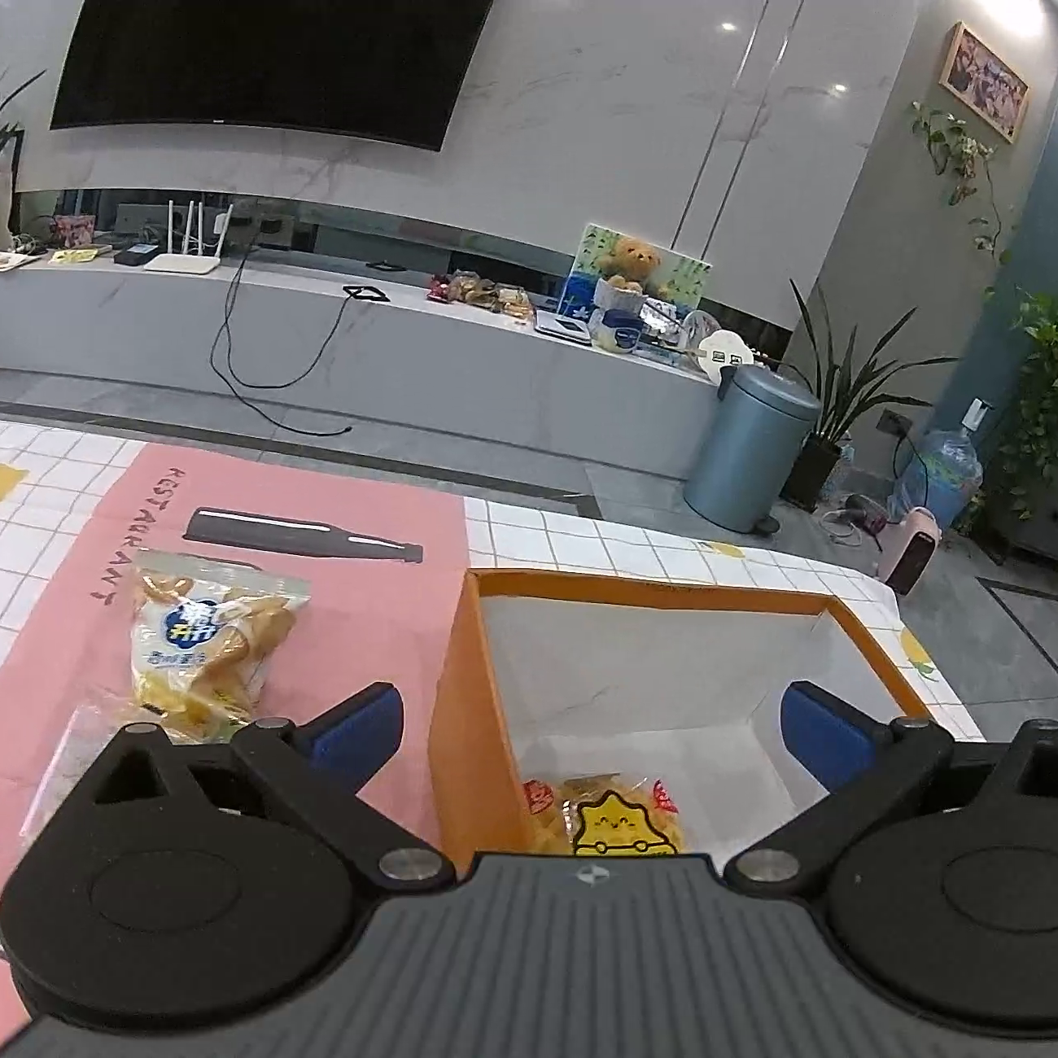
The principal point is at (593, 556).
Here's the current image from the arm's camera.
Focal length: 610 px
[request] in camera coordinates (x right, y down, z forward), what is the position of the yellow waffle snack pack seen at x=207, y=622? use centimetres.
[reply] -18.5, 3.7, 25.1
